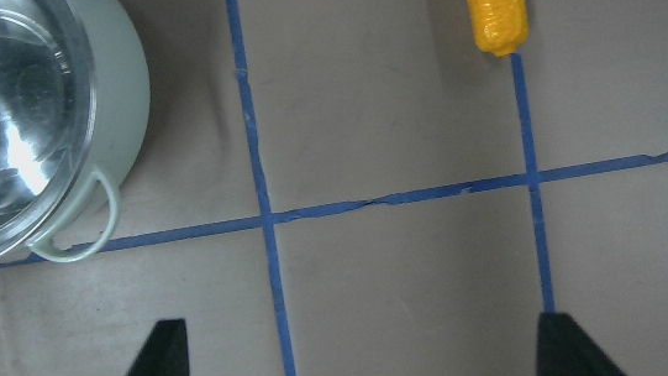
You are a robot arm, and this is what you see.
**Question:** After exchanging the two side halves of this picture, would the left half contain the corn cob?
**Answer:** yes

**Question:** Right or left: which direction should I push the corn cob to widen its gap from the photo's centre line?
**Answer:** right

